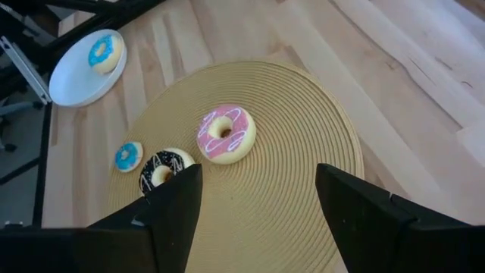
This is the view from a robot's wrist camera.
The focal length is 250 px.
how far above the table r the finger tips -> approximately 19.2 centimeters
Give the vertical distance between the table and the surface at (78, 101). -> approximately 1.5 centimeters
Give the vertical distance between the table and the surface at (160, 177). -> approximately 2.3 centimeters
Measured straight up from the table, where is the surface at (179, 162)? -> approximately 3.2 centimeters
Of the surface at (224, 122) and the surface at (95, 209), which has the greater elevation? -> the surface at (224, 122)
